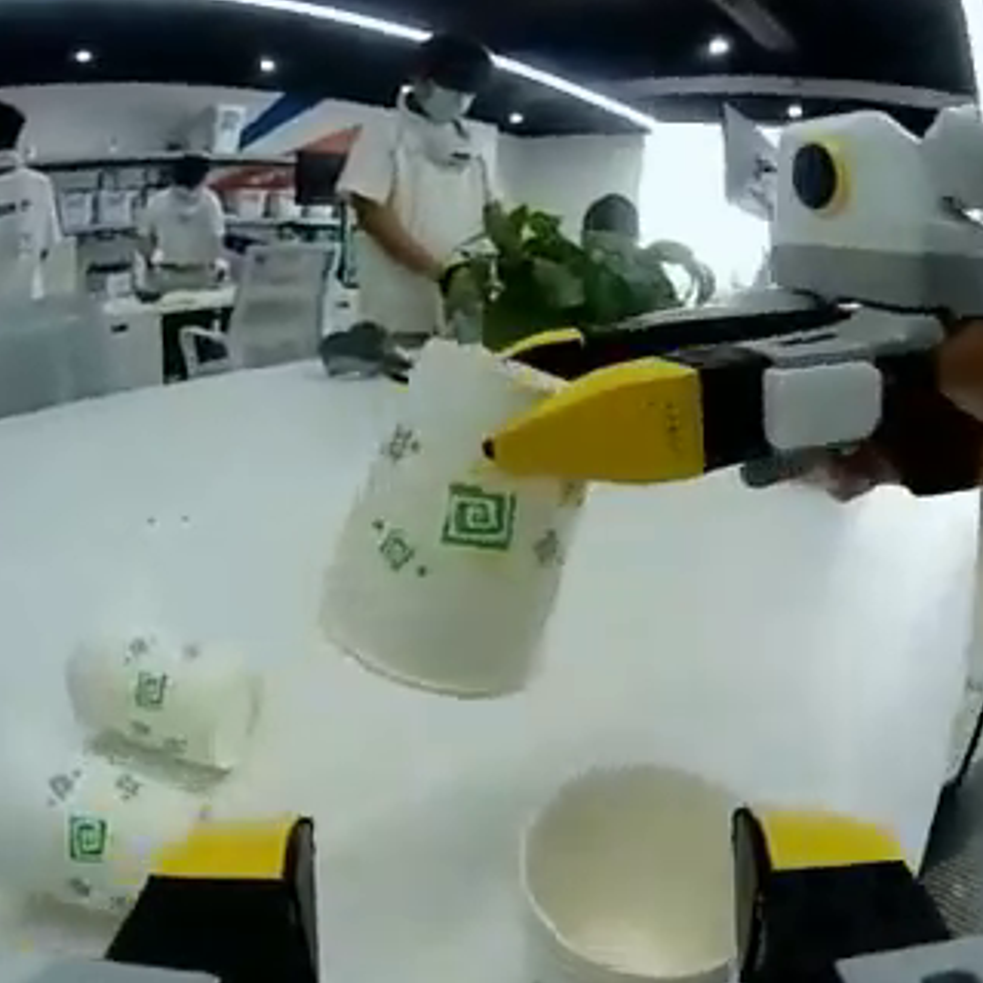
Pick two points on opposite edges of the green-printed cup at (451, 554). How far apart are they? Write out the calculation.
Real span ≈ 8.5 cm
Edges: (409, 683), (514, 368)
Span in pixels = √((514 − 409)² + (683 − 368)²) = 332 px
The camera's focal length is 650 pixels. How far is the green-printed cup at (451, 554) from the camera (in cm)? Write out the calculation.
Depth = focal length × real span ÷ span in pixels = 650 × 8.5 ÷ 332 = 16.6 cm
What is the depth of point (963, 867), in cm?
25.4
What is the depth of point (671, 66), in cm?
444.3
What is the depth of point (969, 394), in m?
0.178
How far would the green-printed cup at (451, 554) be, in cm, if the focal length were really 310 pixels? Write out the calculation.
Depth = focal length × real span ÷ span in pixels = 310 × 8.5 ÷ 332 = 7.9 cm
